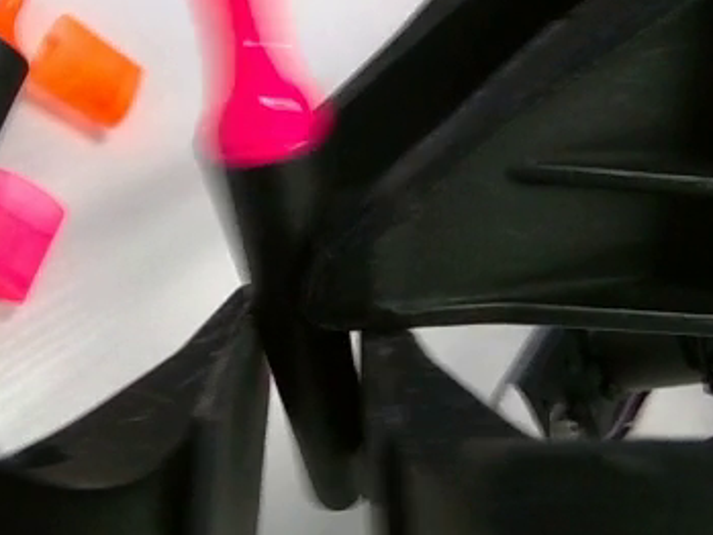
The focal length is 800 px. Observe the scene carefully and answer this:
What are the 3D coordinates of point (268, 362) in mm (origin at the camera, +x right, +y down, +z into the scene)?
(-14, 15, 130)

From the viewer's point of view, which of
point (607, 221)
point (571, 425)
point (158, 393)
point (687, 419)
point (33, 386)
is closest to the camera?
point (158, 393)

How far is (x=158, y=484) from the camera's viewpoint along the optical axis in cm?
7.2

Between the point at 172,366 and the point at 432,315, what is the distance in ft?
0.12

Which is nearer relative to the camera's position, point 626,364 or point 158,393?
point 158,393

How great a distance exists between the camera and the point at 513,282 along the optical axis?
4.86 inches

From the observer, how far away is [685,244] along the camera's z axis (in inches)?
5.19

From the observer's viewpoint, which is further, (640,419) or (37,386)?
(640,419)

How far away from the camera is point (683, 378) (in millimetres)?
461

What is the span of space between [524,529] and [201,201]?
0.26m

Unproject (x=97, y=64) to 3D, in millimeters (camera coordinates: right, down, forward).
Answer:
(-83, -65, 252)

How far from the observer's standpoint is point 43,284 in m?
0.24

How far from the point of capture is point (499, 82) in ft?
0.37

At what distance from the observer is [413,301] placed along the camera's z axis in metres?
0.12

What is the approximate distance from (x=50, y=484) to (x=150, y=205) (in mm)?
234

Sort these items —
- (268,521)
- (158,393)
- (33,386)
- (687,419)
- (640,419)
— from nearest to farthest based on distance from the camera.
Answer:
(158,393) → (33,386) → (268,521) → (640,419) → (687,419)

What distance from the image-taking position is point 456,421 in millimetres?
86

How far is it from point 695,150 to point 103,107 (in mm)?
190

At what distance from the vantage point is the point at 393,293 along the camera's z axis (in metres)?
0.12

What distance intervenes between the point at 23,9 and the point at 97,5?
2.9cm

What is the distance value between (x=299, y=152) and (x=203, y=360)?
3.0cm

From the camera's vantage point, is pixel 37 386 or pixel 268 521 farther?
pixel 268 521

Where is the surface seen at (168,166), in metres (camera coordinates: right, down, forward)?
(-0.067, -0.036, 0.282)
